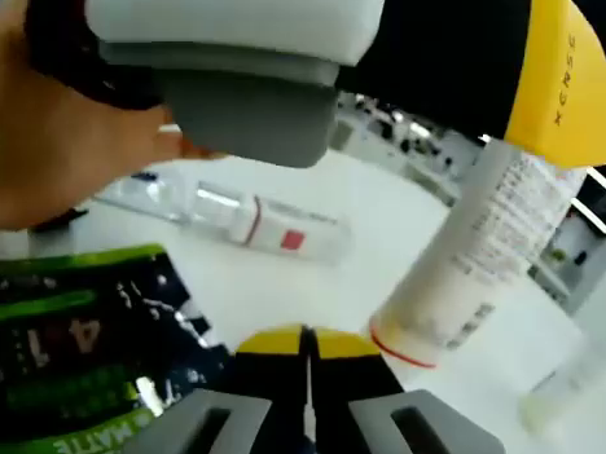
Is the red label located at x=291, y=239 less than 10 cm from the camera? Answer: No
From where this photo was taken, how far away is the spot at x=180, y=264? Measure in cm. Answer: 14.2 cm
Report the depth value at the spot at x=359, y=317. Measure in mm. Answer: 178 mm
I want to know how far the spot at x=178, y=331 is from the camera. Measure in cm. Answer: 10.3 cm
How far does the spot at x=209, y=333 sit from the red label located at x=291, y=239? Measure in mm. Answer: 92 mm
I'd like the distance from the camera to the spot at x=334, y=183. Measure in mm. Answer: 433 mm
